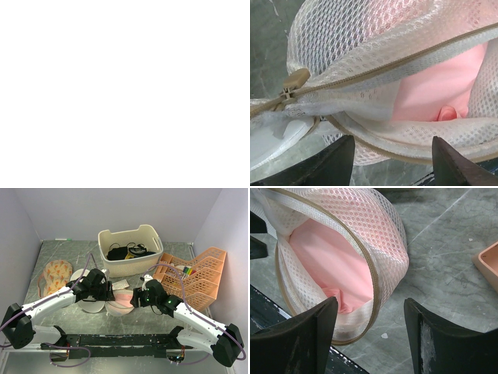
- How far do I need to slide sideways to line up with the zip slider @ [294, 80]? Roughly is fine. Tell me briefly.
- Close to 5 centimetres left.
- Where's the bra @ [442, 86] relative to the claw, left or right? Tell me briefly.
- The bra @ [442, 86]? right.
- how far forward must the claw go to be level with the zip slider @ [294, 80]
Roughly is fine. Tell me briefly.
- That'd be 1 centimetre.
- In the approach direction, what's the distance between the fingertips and the bra @ [442, 86]? Roughly is fine. Tell me briefly.
- 6 centimetres or so.
